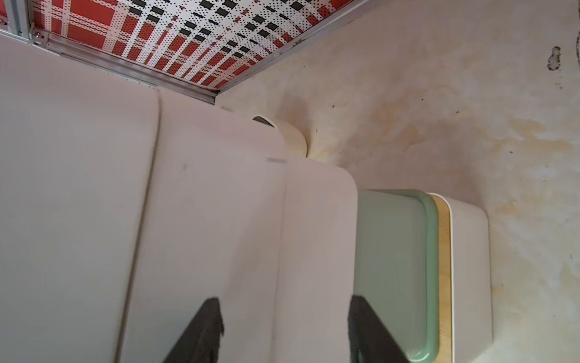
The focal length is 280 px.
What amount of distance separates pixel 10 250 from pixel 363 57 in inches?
17.69

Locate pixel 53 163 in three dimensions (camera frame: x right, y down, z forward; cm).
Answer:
(-6.6, -0.5, 7.5)

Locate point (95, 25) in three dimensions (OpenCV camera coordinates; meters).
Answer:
(-0.417, -0.312, 0.564)

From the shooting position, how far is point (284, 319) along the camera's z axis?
0.134 meters

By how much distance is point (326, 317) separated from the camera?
15.3 centimetres

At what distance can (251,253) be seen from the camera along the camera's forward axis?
0.121 m

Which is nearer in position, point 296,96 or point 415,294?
point 415,294

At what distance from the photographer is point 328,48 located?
0.492 m

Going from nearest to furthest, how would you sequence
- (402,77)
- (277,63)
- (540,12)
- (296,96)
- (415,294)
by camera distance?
(415,294) → (540,12) → (402,77) → (296,96) → (277,63)

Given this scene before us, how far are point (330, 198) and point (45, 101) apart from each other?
0.411 ft

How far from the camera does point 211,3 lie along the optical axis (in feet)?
1.679

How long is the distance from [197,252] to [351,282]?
0.096m

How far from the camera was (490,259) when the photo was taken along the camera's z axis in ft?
0.941

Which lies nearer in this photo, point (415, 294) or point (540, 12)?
point (415, 294)

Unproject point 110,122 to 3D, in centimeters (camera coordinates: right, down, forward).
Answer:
(-5.7, -1.7, 8.6)

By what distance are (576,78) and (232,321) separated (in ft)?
1.096

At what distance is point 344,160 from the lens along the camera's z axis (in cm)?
43.6

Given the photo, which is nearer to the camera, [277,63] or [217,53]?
[277,63]

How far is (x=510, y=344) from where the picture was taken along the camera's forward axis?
273 mm

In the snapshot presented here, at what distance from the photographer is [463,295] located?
0.234 meters

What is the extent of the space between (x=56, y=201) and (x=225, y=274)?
0.061 metres

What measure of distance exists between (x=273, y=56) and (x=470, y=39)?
0.412 metres

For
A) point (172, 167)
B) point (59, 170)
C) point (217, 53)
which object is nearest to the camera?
point (59, 170)
